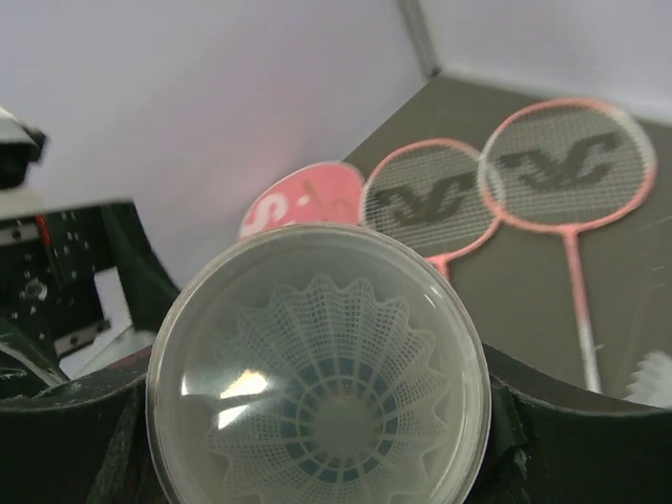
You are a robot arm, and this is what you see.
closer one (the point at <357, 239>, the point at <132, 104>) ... the point at <357, 239>
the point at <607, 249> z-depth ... 45.0 cm
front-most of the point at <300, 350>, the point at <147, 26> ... the point at <300, 350>
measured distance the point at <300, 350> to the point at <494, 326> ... 41.7 cm
